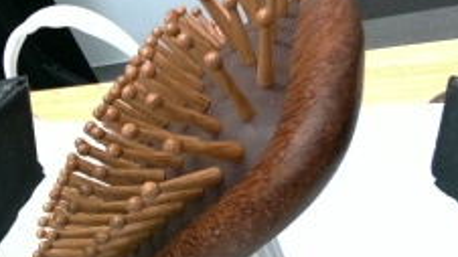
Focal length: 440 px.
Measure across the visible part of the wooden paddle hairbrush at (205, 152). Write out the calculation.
True size ≈ 4.1 cm
Edges: (114, 85), (293, 218)
Size in pixels = sqrt((293 - 114)^2 + (218 - 85)^2) = 223 px
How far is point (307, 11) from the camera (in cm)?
8.7
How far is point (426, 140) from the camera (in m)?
0.249
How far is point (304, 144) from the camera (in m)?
0.068
